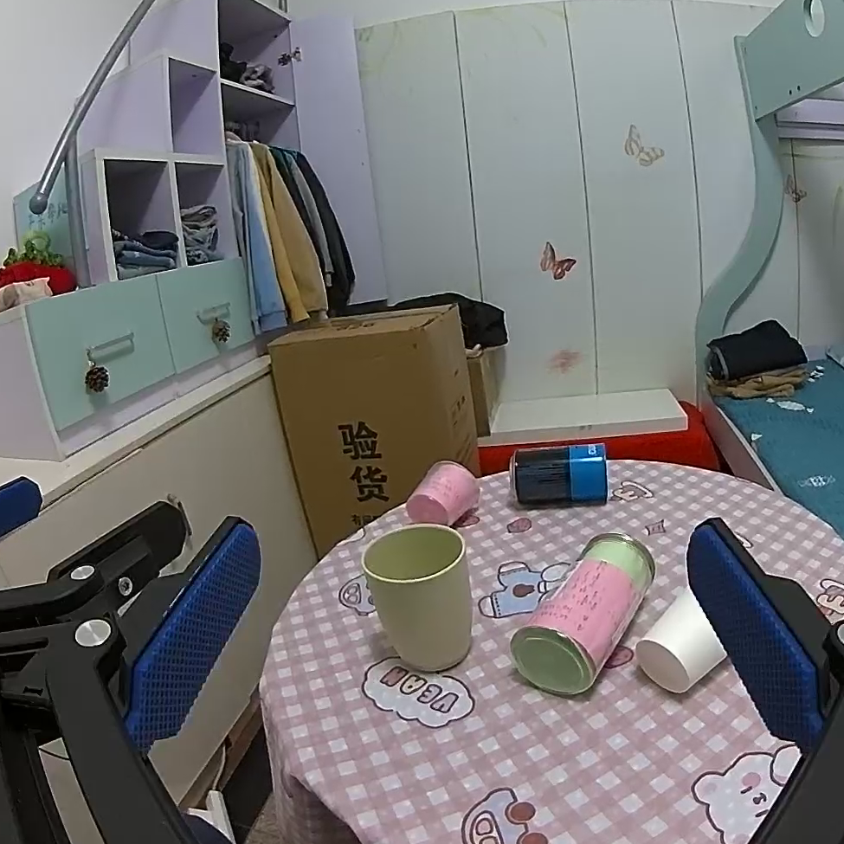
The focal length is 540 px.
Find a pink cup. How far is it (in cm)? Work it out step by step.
Position in the image: (448, 492)
Opposite edges: (421, 481), (464, 513)
Size in the image = √((464 - 421)² + (513 - 481)²) = 54 px
Real size ≈ 6.0 cm
Depth = focal length · real size / size in the image = 540 · 6.0 / 54 = 60.0 cm
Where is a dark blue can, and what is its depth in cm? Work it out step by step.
Position in the image: (544, 476)
Opposite edges: (510, 477), (607, 472)
Size in the image = √((607 - 510)² + (477 - 472)²) = 97 px
Real size ≈ 11.0 cm
Depth = focal length · real size / size in the image = 540 · 11.0 / 97 = 61.2 cm
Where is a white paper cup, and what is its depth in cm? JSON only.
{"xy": [679, 652], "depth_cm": 29.8}
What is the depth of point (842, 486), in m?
0.96
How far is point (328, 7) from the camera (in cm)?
166.3
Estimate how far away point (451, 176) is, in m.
1.78
